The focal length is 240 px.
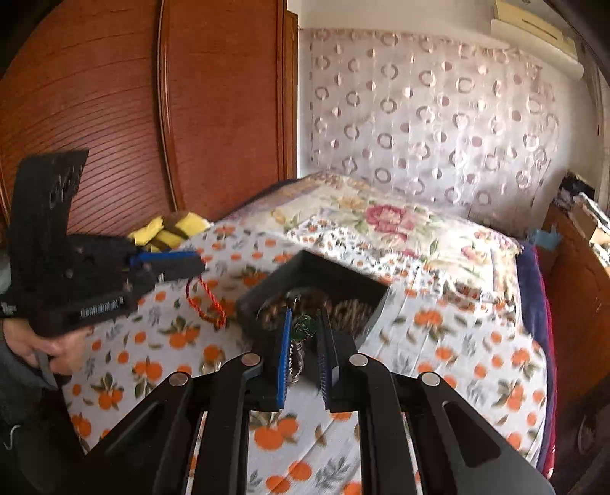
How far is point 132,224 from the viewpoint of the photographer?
2.400 feet

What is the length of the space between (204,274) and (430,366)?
1.161ft

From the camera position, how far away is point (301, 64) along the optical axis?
5.576 feet

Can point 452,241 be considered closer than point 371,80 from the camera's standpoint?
Yes

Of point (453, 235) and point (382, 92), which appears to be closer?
point (453, 235)

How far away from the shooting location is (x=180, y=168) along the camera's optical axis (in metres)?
0.806

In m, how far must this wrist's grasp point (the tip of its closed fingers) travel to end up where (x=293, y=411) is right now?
0.133

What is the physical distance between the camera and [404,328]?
272 millimetres

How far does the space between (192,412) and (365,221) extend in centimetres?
107.8

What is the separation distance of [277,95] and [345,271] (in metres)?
1.218

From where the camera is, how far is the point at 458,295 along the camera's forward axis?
0.628 metres

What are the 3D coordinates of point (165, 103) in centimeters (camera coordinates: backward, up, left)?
(-60.8, 56.2, 50.5)

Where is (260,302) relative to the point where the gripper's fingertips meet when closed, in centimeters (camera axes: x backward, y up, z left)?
(-14.2, -1.7, 5.3)

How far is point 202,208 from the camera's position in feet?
3.209

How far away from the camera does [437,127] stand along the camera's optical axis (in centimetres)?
144.7

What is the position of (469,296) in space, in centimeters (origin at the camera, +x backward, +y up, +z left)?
(-62.0, -12.9, -54.2)

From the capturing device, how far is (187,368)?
0.742 ft

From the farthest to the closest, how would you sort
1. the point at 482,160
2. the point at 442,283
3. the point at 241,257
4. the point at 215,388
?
the point at 482,160, the point at 442,283, the point at 241,257, the point at 215,388

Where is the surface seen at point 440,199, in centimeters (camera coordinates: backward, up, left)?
(-175.3, 49.9, -118.4)

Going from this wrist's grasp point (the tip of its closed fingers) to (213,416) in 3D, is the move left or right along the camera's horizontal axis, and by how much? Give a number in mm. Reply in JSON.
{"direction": "left", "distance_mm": 27}

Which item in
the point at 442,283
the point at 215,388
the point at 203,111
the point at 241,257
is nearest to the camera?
the point at 215,388

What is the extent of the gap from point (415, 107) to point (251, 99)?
1334 millimetres

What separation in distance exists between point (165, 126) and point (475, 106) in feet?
6.619

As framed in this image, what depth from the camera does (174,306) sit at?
301mm

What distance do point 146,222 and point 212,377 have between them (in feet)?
3.115

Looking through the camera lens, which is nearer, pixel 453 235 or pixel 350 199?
pixel 453 235

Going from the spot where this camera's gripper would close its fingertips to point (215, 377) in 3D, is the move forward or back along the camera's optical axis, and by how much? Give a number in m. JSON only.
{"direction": "back", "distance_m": 0.061}
